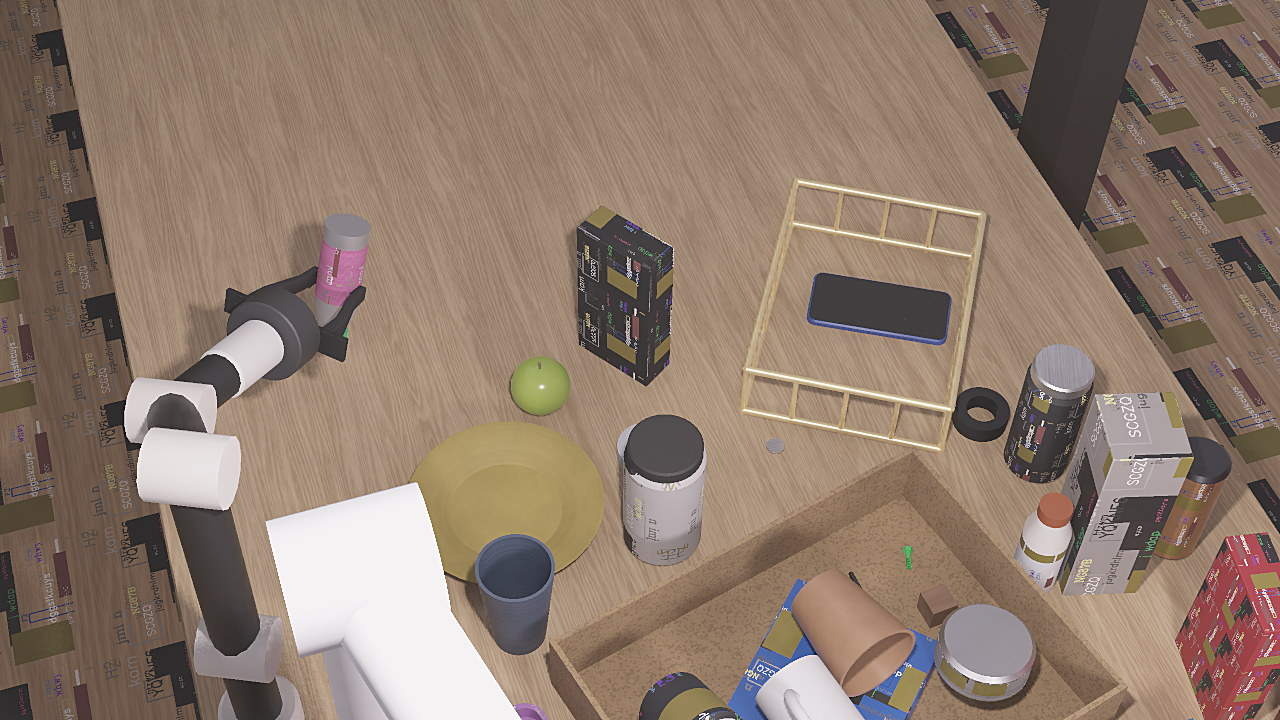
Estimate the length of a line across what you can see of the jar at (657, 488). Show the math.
Actual span ≈ 7.2 cm
Edge pixels: (623, 487), (703, 491)
Span in the image = √((703 - 623)² + (491 - 487)²) = 80 px
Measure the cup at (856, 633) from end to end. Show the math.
Actual span ≈ 11.2 cm
Edge pixels: (815, 577), (889, 676)
Span in the image = √((889 - 815)² + (676 - 577)²) = 124 px
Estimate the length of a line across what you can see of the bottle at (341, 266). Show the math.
Actual span ≈ 9.9 cm
Edge pixels: (334, 317), (349, 214)
Span in the image = √((349 - 334)² + (317 - 214)²) = 104 px
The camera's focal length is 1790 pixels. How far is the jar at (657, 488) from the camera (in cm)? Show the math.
Depth = focal length × actual span / span in the image = 1790 × 7.2 / 80 = 161.1 cm
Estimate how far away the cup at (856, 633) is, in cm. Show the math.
Depth = focal length × actual span / span in the image = 1790 × 11.2 / 124 = 161.7 cm
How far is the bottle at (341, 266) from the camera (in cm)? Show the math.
Depth = focal length × actual span / span in the image = 1790 × 9.9 / 104 = 170.4 cm
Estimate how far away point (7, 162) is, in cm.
334.6
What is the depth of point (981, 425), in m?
1.778
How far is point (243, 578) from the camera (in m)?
1.390
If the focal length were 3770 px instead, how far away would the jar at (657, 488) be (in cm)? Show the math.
Depth = focal length × actual span / span in the image = 3770 × 7.2 / 80 = 339.3 cm
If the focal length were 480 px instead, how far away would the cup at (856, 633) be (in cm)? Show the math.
Depth = focal length × actual span / span in the image = 480 × 11.2 / 124 = 43.4 cm
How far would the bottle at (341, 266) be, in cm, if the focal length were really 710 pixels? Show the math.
Depth = focal length × actual span / span in the image = 710 × 9.9 / 104 = 67.6 cm
